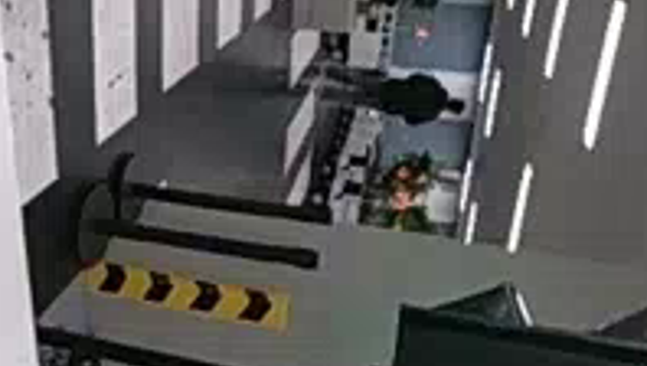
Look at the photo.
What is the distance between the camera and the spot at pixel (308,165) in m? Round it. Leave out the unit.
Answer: 9.3
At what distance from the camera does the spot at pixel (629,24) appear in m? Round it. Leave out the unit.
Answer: 6.0
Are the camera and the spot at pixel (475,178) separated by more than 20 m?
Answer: nope
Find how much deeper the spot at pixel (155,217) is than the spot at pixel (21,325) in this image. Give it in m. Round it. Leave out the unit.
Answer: 2.6
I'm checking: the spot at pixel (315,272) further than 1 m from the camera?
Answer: yep
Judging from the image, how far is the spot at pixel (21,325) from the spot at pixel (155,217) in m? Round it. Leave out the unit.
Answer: 2.7
